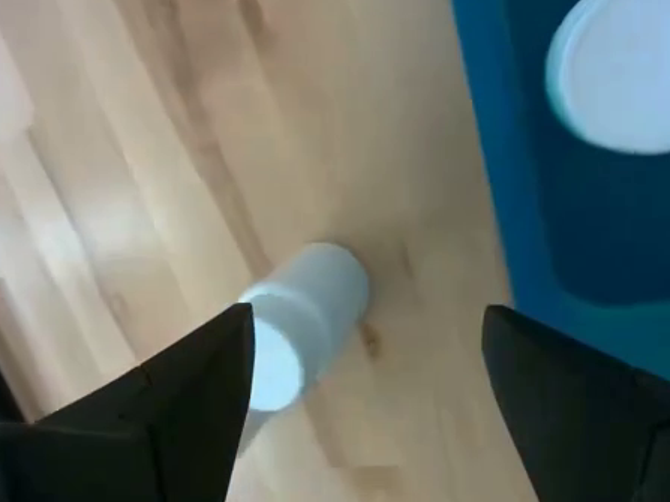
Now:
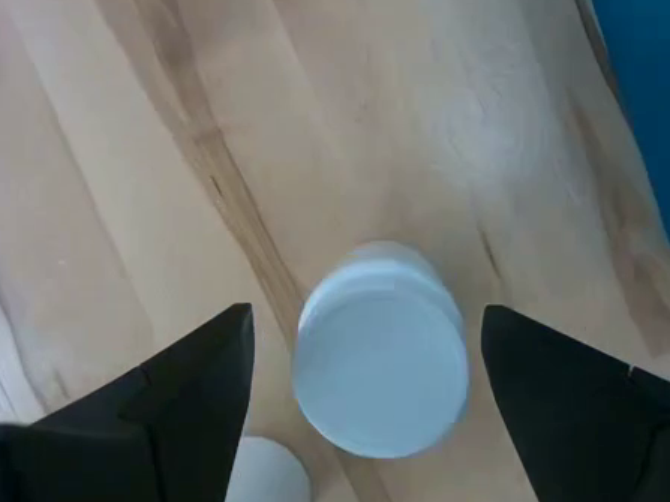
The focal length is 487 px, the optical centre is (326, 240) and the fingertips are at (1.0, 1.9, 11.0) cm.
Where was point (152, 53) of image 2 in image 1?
[168, 80]
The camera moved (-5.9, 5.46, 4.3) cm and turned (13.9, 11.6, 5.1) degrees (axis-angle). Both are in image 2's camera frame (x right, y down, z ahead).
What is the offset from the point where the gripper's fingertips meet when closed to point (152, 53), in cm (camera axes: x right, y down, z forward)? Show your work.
Match in image 1: (168, 80)
Lens distortion: small
Without the rotation = (168, 80) rotated by (-13.9, -11.6, -5.1) degrees = (51, 215)
Disparity in y = 215 - 53 = 162 px
Pixels from centre = 215 - 240 = -25 px
Depth = (focal length * move down - pixels from centre * move ahead) / disparity = (487 * 5.46 - (-25) * 4.3) / 162 = (2659.02 - (-107.5)) / 162 = 2766.52 / 162 = 17.1 cm
Right of the camera = (x - centre x) * depth / focal length = (152 - 326) * 17.1 / 487 = -6.1 cm
Down from the camera = (y - centre y) * depth / focal length = (53 - 240) * 17.1 / 487 = -6.6 cm
From the fingertips = (right, down, depth) - fingertips = (-6.1, -6.6, 17.1) - (1.0, 1.9, 11.0) = (-7.1, -8.5, 6.1) cm
Is that point where the fingertips would close? no
